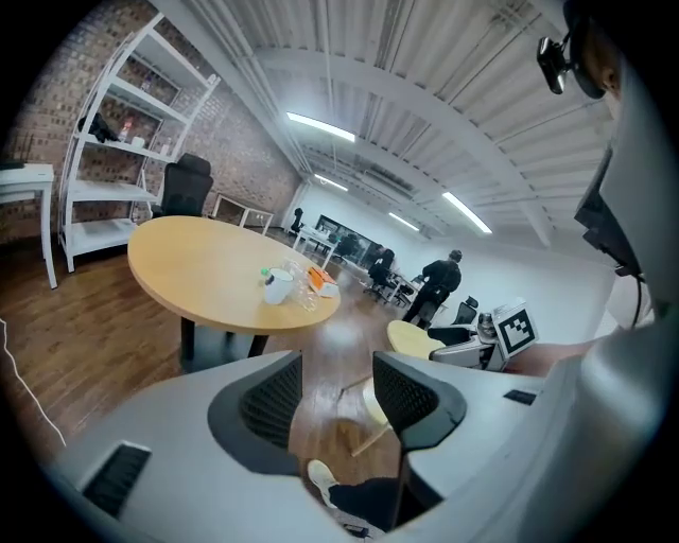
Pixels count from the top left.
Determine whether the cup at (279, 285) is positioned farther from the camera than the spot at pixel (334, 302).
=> No.
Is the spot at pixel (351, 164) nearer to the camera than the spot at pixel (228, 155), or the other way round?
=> The spot at pixel (228, 155).
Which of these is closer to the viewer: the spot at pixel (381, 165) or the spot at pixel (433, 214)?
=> The spot at pixel (381, 165).
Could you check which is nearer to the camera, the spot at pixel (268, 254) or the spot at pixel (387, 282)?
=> The spot at pixel (268, 254).
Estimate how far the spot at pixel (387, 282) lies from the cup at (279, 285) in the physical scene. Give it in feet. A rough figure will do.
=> Around 11 feet.
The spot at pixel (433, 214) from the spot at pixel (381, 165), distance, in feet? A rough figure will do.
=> Around 9 feet.
